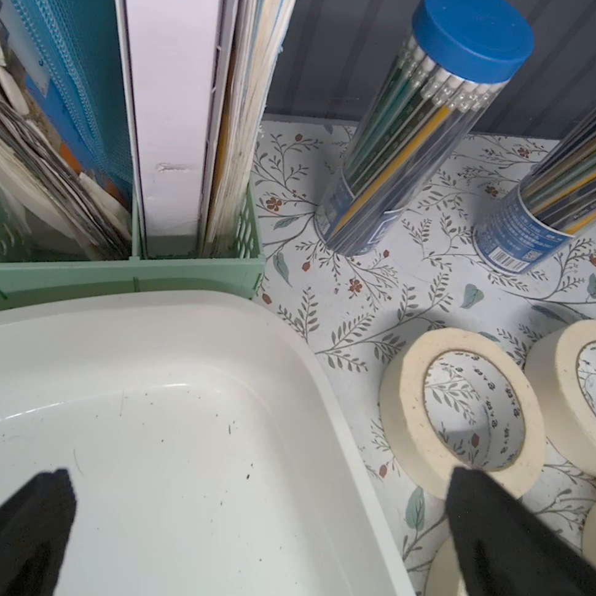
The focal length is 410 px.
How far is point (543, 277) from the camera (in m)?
0.42
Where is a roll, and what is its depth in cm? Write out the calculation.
Position in the image: (458, 404)
Edges: (380, 415), (540, 410)
Size in pixels = √((540 - 380)² + (415 - 410)²) = 160 px
Actual size ≈ 11.9 cm
Distance from the camera = focal length × actual size / size in pixels = 410 × 11.9 / 160 = 30.5 cm
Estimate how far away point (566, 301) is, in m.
0.41
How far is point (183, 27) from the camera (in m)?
0.18
